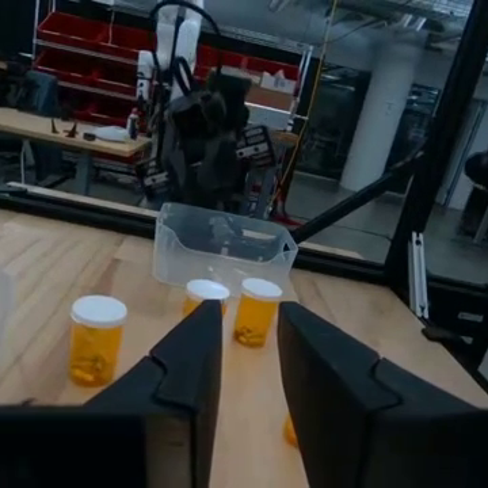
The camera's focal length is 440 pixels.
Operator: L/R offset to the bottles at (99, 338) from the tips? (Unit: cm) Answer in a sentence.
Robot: For the fingers to line up with the bottles at (99, 338), the hand should shift 10.4 cm to the left.
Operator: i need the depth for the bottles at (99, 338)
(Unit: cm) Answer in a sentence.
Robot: The z-distance from the camera to the bottles at (99, 338) is 35.6 cm.
